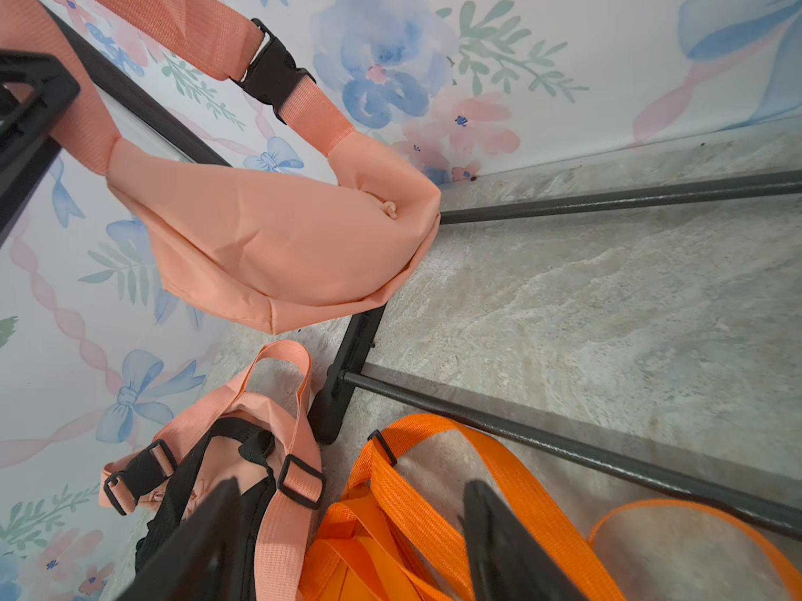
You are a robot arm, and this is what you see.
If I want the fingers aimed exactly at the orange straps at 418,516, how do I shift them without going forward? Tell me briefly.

Jog 0.042 metres to the right and 0.149 metres down.

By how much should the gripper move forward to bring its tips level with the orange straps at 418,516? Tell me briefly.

Close to 0.095 metres.

